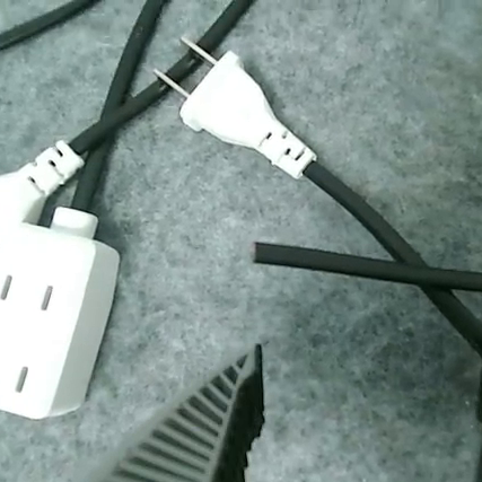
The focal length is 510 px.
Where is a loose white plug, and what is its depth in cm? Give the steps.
Pixel: (239, 107)
Endpoints: (210, 133), (262, 91)
Span in pixels = √((262 - 210)² + (133 - 91)²) = 67 px
Actual span ≈ 1.9 cm
Depth = focal length · actual span / span in pixels = 510 · 1.9 / 67 = 14.5 cm
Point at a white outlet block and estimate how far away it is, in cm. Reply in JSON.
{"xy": [29, 327], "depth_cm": 13.4}
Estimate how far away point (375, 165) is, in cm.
15.2
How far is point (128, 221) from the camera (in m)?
0.15
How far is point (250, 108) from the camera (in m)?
0.15
